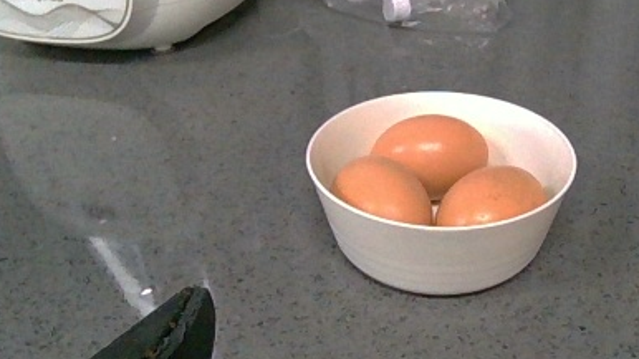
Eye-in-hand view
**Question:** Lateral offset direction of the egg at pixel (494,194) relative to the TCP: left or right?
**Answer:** right

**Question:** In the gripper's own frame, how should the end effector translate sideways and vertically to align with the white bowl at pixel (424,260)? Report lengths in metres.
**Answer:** 0.005 meters to the left, 0.091 meters down

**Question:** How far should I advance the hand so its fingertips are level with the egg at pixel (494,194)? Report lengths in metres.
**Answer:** approx. 0.147 meters

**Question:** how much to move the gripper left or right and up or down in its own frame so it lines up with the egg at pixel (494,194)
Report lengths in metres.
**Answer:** 0.023 meters to the right, 0.074 meters down

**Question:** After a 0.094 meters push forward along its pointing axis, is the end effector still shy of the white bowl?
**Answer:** yes

